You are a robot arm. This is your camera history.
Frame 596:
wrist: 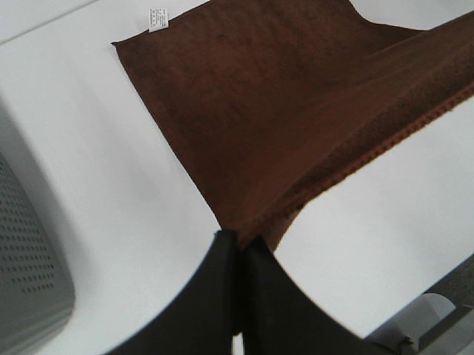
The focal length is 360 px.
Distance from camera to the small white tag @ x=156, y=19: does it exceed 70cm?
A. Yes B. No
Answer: B. No
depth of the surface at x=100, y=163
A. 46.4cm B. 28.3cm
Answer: A. 46.4cm
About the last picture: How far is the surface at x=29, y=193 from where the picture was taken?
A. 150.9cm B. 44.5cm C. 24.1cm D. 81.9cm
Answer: B. 44.5cm
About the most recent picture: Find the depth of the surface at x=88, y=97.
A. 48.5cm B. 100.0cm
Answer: A. 48.5cm
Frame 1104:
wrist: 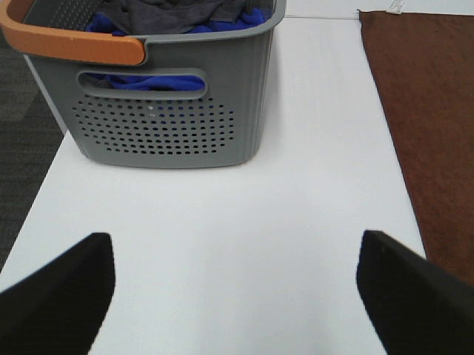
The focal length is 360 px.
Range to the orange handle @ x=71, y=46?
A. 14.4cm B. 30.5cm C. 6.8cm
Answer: B. 30.5cm
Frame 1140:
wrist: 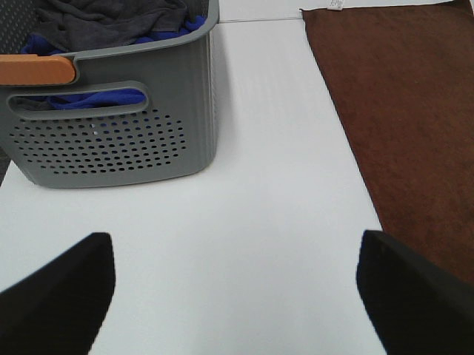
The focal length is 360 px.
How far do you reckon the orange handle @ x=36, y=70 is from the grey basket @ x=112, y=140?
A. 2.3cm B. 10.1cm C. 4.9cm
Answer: B. 10.1cm
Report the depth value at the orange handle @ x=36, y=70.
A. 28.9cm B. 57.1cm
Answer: A. 28.9cm
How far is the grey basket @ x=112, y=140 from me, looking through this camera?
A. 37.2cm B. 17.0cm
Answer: A. 37.2cm
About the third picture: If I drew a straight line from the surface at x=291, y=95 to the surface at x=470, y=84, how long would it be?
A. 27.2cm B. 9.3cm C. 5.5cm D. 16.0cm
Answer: A. 27.2cm
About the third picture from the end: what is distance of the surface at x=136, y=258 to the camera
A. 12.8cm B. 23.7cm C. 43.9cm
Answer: C. 43.9cm
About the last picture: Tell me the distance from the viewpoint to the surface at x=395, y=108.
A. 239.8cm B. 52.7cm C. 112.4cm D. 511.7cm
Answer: B. 52.7cm
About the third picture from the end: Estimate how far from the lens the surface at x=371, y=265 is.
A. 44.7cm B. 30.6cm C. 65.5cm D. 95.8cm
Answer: A. 44.7cm
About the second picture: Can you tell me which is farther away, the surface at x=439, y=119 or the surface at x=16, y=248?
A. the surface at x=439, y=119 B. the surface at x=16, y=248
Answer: A. the surface at x=439, y=119
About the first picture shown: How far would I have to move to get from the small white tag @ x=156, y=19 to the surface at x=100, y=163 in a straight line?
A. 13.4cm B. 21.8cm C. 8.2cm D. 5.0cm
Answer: B. 21.8cm
